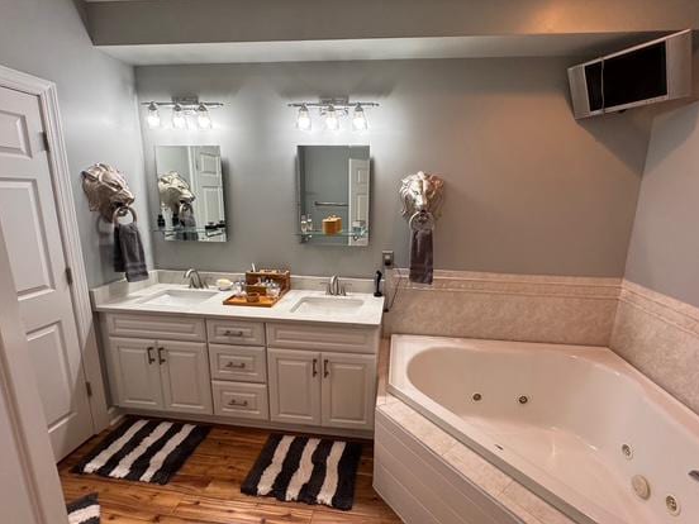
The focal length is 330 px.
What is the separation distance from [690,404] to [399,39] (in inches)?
97.0

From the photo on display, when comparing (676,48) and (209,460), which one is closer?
(676,48)

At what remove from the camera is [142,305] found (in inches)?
88.0

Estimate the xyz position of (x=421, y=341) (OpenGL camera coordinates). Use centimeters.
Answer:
(51, -56, -233)

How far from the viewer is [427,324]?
242cm

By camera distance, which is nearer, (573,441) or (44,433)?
(44,433)

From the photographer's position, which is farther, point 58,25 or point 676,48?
point 58,25

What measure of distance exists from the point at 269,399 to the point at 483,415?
143 cm

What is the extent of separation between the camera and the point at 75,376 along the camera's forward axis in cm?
210

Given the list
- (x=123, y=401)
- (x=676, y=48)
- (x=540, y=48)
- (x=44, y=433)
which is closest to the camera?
(x=44, y=433)

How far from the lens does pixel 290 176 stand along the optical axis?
2.42 meters

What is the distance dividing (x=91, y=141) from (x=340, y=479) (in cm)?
253

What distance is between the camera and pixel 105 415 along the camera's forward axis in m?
2.29

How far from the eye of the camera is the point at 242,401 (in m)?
2.22

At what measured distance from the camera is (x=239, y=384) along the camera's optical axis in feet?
7.21

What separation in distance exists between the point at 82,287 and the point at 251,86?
169 centimetres

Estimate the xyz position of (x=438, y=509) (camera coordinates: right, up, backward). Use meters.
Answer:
(0.40, -1.10, -1.46)

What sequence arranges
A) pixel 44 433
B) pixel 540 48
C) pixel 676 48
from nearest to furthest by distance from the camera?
pixel 44 433
pixel 676 48
pixel 540 48

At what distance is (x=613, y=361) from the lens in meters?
2.06

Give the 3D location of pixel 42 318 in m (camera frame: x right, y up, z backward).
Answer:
(-1.69, -0.31, -1.91)

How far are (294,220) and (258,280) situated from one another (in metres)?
0.51

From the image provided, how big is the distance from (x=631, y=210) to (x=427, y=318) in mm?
1476

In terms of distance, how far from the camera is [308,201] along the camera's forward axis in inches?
95.2
